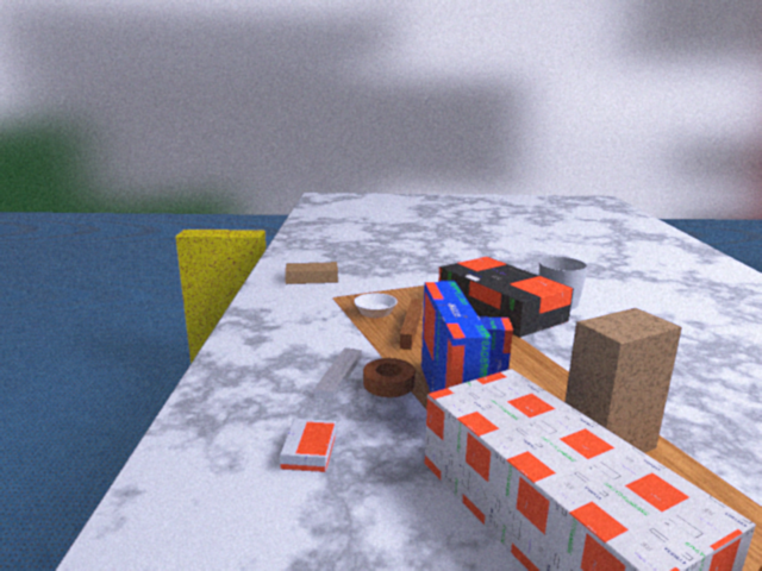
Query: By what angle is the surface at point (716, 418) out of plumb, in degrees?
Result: ~90°
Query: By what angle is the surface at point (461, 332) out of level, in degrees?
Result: ~2°
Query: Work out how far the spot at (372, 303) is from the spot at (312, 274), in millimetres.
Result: ~146 millimeters
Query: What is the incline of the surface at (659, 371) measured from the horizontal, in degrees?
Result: ~90°
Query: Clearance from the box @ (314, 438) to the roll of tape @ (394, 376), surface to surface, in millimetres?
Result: ~86 millimeters
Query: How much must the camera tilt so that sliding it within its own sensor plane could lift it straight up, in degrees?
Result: ~20°
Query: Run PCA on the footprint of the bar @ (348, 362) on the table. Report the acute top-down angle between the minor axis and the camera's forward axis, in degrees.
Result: ~75°
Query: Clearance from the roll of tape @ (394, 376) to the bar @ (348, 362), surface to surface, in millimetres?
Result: ~21 millimeters
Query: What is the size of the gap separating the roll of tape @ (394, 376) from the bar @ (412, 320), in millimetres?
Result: ~62 millimeters
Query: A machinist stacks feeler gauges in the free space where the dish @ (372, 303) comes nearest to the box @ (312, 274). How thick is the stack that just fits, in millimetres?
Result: ~112 millimeters
